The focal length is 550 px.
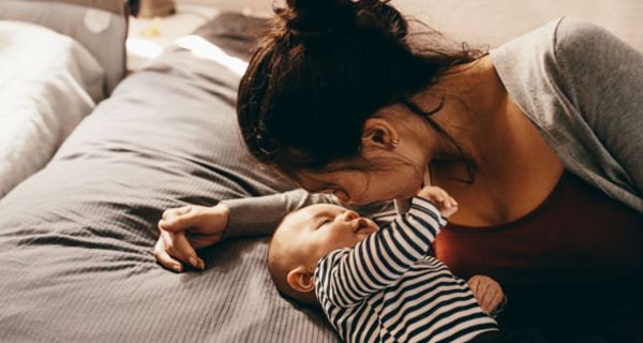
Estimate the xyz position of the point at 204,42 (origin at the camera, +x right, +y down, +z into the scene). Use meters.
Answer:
(-0.36, -0.40, 1.69)

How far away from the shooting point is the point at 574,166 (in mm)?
798

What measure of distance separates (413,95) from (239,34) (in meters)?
1.10

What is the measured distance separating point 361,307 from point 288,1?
19.1 inches

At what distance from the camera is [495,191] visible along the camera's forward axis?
2.88 feet

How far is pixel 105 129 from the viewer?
1284 millimetres

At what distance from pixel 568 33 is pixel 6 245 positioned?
3.11 ft

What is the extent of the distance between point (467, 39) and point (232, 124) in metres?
0.95

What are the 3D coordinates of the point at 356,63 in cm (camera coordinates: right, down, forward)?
(5, -14, 72)

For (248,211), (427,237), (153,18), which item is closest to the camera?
(427,237)

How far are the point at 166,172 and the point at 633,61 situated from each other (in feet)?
2.84

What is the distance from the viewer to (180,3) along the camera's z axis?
231cm

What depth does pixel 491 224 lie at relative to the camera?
87cm

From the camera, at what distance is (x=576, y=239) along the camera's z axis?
81 cm

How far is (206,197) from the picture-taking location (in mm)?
1116

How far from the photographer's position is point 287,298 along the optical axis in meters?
0.96

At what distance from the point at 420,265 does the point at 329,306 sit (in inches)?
6.6

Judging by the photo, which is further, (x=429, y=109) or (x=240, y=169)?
(x=240, y=169)

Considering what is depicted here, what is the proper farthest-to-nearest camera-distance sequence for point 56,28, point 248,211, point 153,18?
1. point 153,18
2. point 56,28
3. point 248,211

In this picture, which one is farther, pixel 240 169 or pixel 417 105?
pixel 240 169

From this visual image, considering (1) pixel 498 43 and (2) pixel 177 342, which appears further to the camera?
(1) pixel 498 43

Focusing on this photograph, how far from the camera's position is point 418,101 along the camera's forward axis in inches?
31.5

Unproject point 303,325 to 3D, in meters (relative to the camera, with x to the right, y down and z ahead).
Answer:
(-0.03, 0.25, 0.89)
